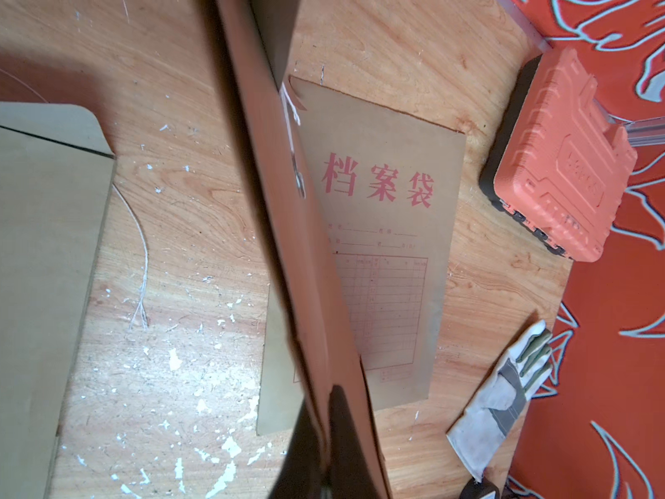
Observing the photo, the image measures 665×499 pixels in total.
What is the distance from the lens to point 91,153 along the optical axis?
0.196 metres

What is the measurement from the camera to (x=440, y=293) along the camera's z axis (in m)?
0.387

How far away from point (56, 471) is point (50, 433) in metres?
0.038

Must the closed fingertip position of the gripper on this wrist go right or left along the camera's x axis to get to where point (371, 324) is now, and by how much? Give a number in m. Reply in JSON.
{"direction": "right", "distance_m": 0.049}

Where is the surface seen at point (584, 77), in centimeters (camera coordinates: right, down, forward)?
(32.2, -20.7, 36.1)

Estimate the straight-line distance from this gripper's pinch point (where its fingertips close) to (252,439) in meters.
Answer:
0.261

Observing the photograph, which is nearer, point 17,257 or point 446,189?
point 17,257

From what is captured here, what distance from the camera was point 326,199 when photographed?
0.289 meters

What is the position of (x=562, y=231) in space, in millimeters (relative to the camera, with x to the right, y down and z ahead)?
(323, -24, 403)

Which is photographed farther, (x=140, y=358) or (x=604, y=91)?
(x=604, y=91)

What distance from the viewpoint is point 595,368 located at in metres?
0.550

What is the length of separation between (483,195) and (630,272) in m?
0.384

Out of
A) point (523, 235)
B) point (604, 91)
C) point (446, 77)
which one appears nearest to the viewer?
point (446, 77)

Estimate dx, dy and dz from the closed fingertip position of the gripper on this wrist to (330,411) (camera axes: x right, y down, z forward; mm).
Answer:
(2, -4, -15)

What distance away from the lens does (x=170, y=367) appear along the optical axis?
25.2 cm

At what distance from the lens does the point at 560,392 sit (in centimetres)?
58.5

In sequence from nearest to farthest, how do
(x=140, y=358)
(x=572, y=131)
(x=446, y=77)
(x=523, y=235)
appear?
(x=140, y=358) → (x=446, y=77) → (x=572, y=131) → (x=523, y=235)

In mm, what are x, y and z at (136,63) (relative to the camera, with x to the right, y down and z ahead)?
(-149, -132, 203)

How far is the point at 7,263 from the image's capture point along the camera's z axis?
7.44 inches

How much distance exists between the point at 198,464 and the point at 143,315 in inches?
6.09

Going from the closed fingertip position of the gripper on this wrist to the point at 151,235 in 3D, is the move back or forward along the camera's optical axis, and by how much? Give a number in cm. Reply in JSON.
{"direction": "forward", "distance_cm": 13.0}

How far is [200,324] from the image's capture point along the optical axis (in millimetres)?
257

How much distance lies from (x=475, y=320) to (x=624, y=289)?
34.4 cm

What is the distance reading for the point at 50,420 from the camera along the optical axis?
0.213 metres

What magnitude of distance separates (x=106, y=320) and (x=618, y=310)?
0.786m

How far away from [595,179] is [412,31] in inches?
13.41

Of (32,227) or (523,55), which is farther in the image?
(523,55)
